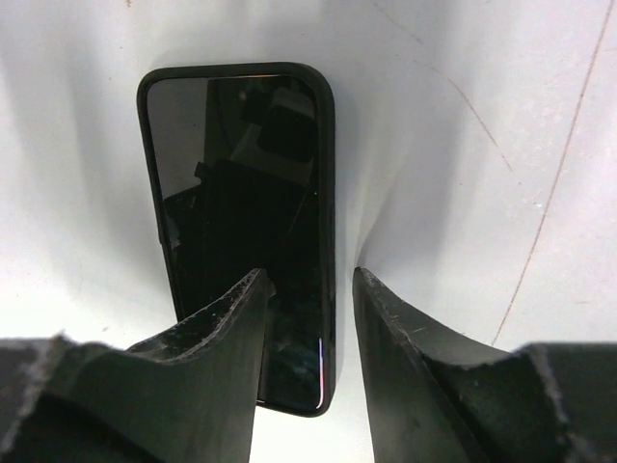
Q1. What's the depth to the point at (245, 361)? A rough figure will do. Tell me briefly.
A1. About 97 mm from the camera.

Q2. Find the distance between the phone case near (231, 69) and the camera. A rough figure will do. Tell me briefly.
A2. The camera is 132 mm from the phone case near (231, 69).

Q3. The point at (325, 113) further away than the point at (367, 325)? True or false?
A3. True

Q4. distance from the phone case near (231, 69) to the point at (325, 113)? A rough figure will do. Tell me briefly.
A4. roughly 37 mm

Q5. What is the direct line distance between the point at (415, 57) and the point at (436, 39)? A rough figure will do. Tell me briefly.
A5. Close to 8 mm.

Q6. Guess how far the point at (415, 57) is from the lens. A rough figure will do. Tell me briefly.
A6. It's 120 mm away.

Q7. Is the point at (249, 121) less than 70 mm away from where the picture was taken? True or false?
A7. False

